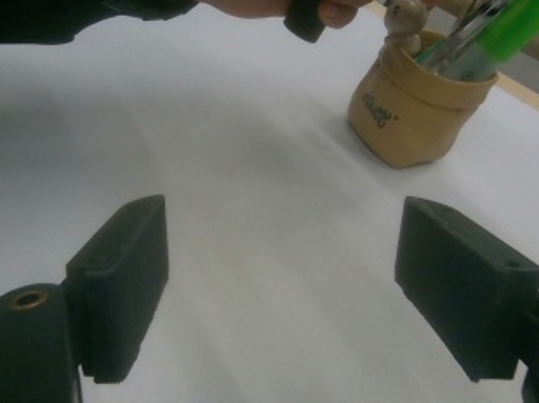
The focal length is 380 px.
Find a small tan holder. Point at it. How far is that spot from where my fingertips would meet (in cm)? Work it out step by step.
Where the fingertips would meet: at (278, 216), depth ≈ 11.2 cm
Small tan holder: at (411, 106), depth ≈ 25.3 cm
Ahead = object depth - fingertip depth = 25.3 - 11.2 = 14.1 cm
Right of the fingertips ≈ 10.0 cm
Down from the fingertips ≈ -6.6 cm
Straight-line distance = √(ahead² + right² + down²) = √(14.1² + 10.0² + (-6.6)²) = 18.5 cm
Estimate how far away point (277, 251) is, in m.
0.218
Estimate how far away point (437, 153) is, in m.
0.280
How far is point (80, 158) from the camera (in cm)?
24.4
